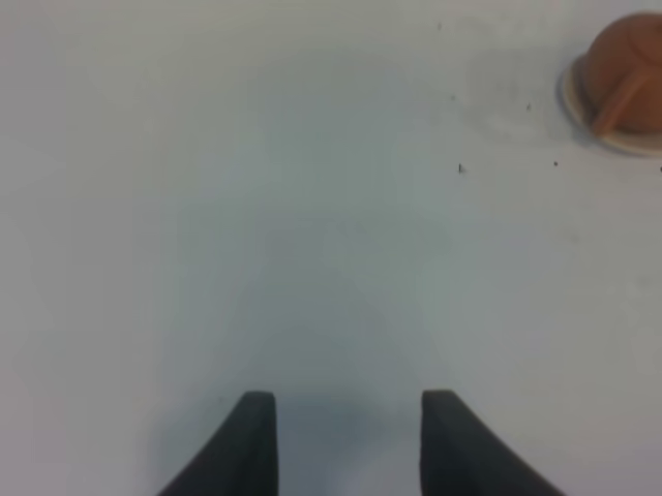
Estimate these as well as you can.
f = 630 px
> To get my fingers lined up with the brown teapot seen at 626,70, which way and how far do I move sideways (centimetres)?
Maybe 19.2 cm to the right.
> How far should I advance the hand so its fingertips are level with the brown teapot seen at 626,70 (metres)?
Around 0.334 m to go.
